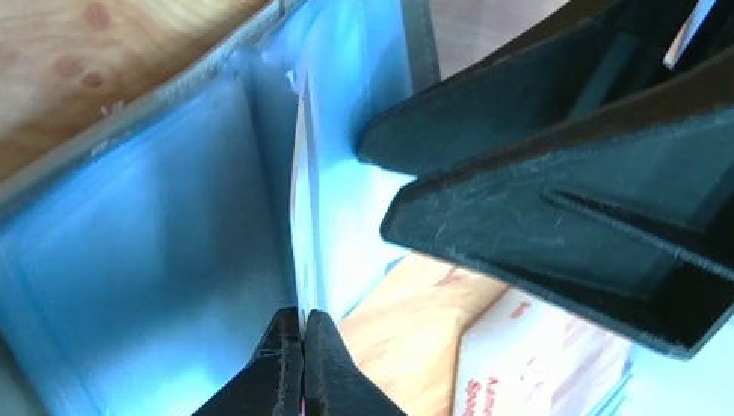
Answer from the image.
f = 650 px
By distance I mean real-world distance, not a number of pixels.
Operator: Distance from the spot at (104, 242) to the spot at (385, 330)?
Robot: ~14.1 cm
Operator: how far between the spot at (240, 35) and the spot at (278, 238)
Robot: ~4.9 cm
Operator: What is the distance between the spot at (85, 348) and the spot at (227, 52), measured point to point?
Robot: ~6.9 cm
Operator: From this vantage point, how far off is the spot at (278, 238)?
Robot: ~16.3 cm
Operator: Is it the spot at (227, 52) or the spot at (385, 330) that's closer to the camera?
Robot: the spot at (227, 52)
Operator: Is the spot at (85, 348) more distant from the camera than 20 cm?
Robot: no
